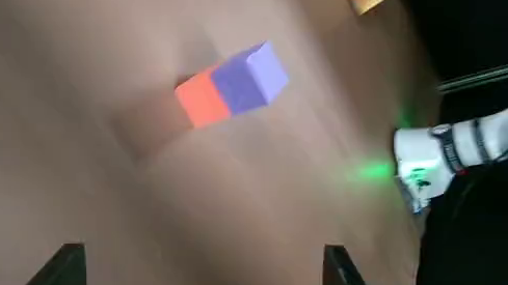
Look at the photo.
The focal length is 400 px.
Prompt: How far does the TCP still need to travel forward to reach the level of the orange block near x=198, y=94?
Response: approximately 36 cm

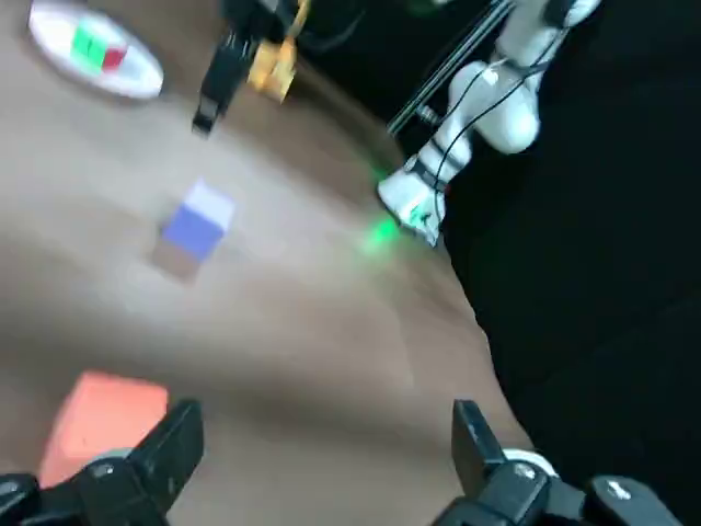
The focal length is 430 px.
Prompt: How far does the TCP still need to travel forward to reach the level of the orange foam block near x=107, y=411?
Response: approximately 13 cm

